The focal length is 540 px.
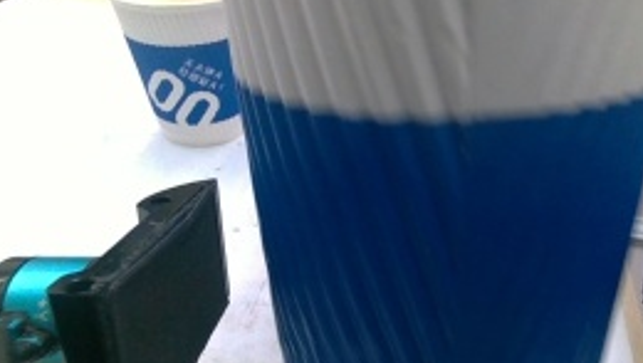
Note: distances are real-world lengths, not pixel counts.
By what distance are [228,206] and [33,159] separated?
13.0cm

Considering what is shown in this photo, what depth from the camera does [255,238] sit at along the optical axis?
0.910ft

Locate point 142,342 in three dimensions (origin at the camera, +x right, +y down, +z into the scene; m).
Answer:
(-0.025, 0.022, 0.077)

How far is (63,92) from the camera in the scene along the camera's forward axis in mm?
408

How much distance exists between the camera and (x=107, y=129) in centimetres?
36.6

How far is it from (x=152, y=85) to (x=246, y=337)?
0.543 feet

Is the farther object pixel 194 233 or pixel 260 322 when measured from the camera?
pixel 260 322

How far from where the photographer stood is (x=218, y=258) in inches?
4.15

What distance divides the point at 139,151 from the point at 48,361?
0.921ft

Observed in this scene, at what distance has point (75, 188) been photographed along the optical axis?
31.6 cm

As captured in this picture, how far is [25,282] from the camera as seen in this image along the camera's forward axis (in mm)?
81

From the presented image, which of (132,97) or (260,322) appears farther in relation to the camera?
(132,97)

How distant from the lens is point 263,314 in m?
0.238

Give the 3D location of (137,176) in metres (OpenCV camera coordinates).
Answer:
(-0.104, -0.003, 0.324)

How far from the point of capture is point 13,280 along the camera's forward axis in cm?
8.1

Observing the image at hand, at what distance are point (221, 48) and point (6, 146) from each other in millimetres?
154

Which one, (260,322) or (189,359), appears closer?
(189,359)
